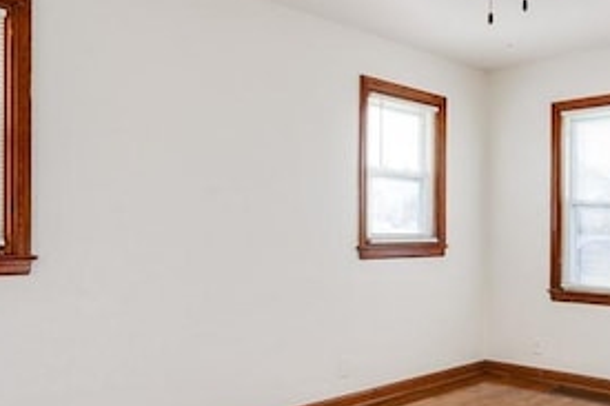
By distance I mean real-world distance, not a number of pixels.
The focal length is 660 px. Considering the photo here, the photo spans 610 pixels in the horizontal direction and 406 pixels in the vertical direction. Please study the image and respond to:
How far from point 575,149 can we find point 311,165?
86.6 inches

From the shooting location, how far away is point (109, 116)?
142 inches

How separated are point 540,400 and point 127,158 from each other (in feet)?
10.4

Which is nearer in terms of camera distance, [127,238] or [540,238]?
[127,238]

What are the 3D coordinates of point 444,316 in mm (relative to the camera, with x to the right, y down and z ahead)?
(1147, 921, 5232)

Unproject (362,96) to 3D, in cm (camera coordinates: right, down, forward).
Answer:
(44, -75, 474)

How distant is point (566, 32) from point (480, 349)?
8.94 ft

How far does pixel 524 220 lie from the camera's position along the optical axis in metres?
5.30

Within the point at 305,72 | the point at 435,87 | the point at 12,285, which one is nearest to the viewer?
the point at 12,285

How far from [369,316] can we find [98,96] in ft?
7.51

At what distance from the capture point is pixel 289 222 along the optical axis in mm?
4299

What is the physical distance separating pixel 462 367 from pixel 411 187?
5.19ft

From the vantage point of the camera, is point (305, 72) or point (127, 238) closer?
point (127, 238)

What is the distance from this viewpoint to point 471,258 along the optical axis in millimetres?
5482

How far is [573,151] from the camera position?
5.04m

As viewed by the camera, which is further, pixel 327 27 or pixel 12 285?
pixel 327 27

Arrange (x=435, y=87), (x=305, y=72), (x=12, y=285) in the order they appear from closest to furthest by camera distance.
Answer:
(x=12, y=285), (x=305, y=72), (x=435, y=87)

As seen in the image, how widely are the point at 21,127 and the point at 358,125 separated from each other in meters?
2.15

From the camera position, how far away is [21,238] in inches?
131

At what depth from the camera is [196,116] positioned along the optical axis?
390 centimetres

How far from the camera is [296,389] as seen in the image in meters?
4.29

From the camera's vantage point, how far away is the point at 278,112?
14.0 ft

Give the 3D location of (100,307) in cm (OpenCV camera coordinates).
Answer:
(-98, 53, 355)
